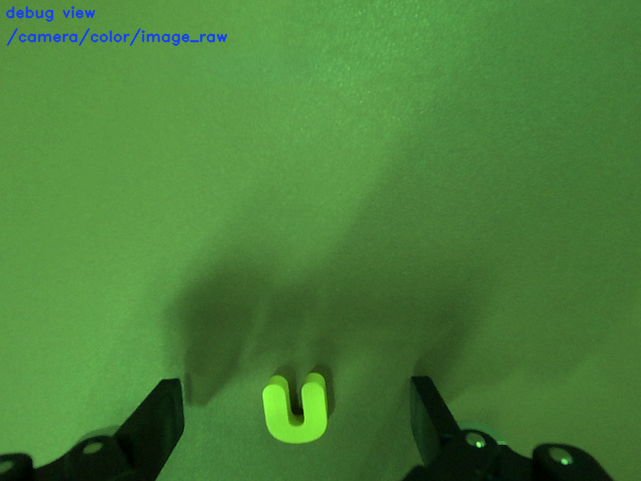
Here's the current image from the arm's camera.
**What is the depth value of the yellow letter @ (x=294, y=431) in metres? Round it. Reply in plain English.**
About 0.14 metres.

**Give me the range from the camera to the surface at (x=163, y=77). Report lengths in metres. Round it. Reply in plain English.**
I'd say 0.14 metres.

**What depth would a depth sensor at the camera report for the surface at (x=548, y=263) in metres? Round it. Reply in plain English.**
Looks like 0.14 metres.

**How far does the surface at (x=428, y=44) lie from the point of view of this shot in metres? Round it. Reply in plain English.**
Depth: 0.13 metres.

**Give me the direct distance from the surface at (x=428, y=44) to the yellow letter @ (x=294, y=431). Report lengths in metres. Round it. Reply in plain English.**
Just about 0.15 metres.

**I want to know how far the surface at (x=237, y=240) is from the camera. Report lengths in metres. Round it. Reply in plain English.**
Depth: 0.15 metres.

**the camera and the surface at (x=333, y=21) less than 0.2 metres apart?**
Yes.

